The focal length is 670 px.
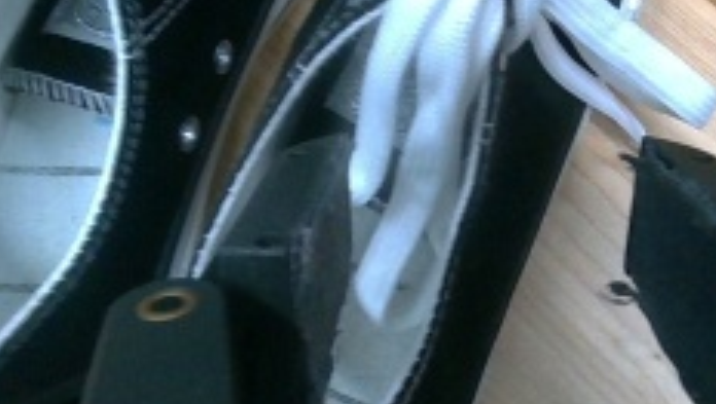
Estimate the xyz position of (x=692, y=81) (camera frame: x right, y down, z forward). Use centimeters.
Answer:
(7.6, -2.7, 14.4)

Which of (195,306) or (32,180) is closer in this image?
(195,306)

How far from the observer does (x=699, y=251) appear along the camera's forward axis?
8.0 cm

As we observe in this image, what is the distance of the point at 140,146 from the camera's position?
139mm

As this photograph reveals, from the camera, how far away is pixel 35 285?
0.18m

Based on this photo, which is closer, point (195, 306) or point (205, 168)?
point (195, 306)

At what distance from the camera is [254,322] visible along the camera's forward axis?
0.08 meters

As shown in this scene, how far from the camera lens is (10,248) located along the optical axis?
18.6 cm

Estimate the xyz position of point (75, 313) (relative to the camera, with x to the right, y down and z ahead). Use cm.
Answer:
(-5.2, 2.1, 13.2)

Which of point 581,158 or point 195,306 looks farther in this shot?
point 581,158

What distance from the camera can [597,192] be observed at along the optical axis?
0.20 metres

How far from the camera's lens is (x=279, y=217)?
0.08m

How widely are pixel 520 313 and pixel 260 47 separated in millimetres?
106

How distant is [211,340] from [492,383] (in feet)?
0.42

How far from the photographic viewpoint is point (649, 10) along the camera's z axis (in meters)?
0.21

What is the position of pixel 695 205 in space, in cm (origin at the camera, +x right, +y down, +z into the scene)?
(4.3, 0.0, 8.1)

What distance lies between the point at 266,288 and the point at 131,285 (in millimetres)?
79

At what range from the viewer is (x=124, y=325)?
72 millimetres

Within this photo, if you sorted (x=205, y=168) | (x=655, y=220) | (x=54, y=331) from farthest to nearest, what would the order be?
(x=205, y=168)
(x=54, y=331)
(x=655, y=220)

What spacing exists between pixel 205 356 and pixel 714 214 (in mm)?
60

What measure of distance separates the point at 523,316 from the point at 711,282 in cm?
11.2

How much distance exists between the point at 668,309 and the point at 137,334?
67 millimetres

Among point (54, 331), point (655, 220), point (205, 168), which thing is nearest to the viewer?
point (655, 220)
